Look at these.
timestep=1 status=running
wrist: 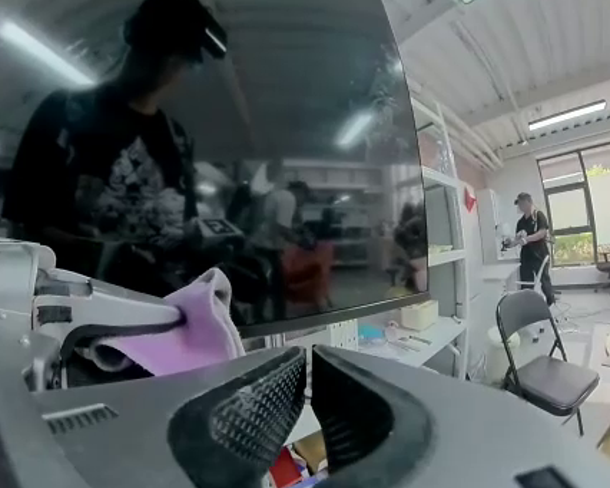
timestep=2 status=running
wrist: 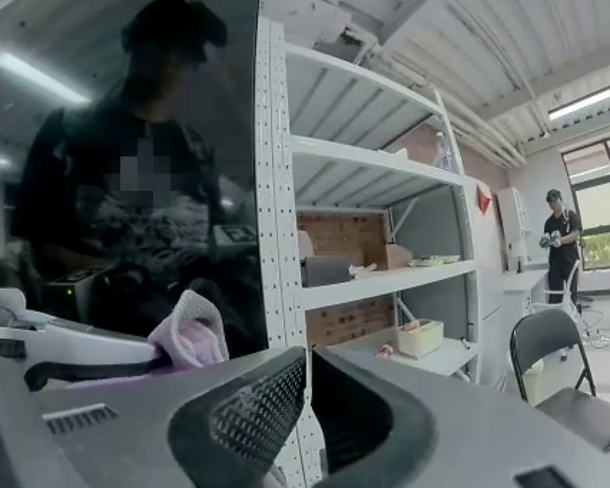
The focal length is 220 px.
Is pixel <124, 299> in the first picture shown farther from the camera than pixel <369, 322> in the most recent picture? no
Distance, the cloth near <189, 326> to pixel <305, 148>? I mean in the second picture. around 636 mm
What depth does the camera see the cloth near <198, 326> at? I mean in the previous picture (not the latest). around 162 mm
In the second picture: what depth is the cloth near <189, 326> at around 144 mm
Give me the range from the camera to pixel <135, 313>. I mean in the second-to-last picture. around 123 mm
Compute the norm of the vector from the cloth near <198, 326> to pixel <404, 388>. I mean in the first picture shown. around 157 mm
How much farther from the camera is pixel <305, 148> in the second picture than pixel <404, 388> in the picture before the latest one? 592 mm
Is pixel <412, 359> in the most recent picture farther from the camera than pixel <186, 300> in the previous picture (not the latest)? yes
